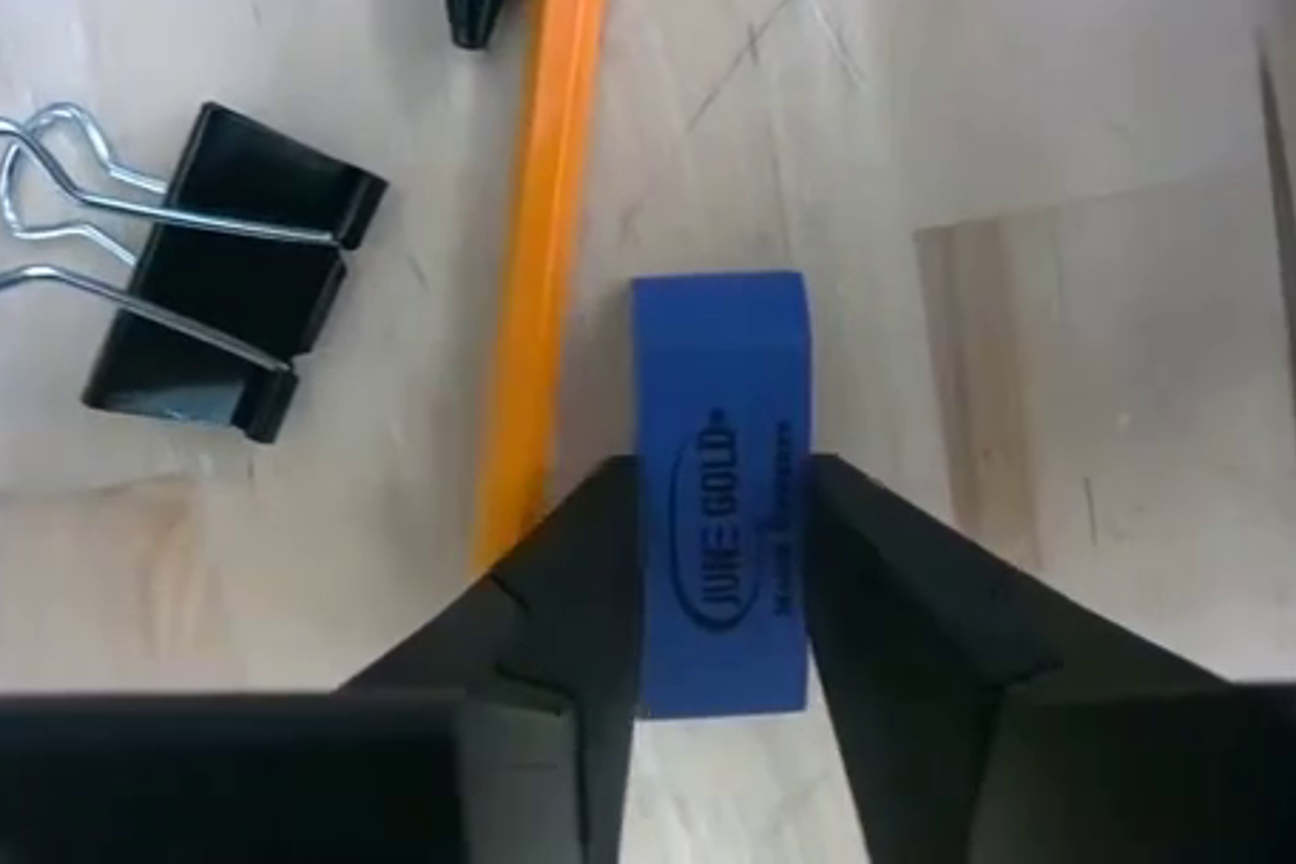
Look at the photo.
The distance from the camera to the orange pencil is 9 centimetres.
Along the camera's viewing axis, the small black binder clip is 9 centimetres out.
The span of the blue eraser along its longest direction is 4 centimetres.
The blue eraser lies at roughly 9 centimetres from the camera.
